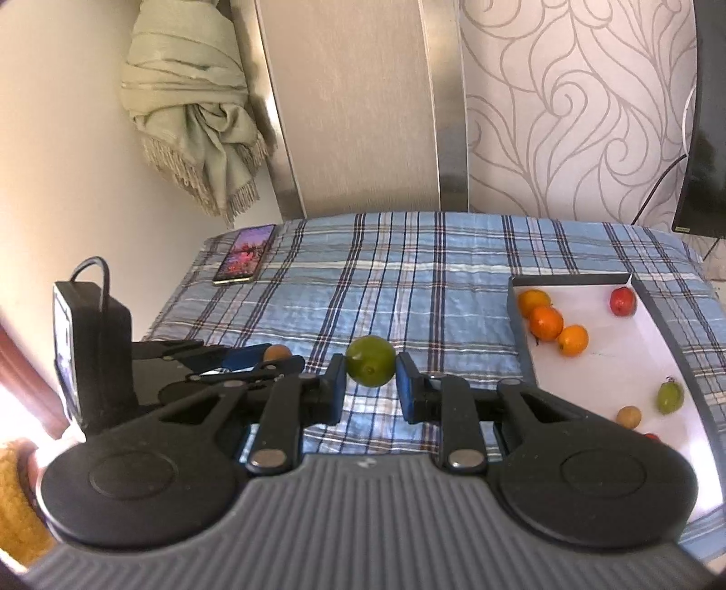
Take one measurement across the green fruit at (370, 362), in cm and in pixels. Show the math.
Real size ≈ 2.2 cm
Edges: (370, 335), (370, 387)
Apparent size = 387 - 335 = 52 px
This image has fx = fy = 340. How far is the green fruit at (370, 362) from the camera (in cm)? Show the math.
Distance = focal length * real size / apparent size = 340 * 2.2 / 52 = 14.4 cm
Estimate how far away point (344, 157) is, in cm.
60.5
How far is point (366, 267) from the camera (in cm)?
47.4
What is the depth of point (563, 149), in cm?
53.1
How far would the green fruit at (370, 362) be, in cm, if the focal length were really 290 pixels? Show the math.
Distance = focal length * real size / apparent size = 290 * 2.2 / 52 = 12.3 cm
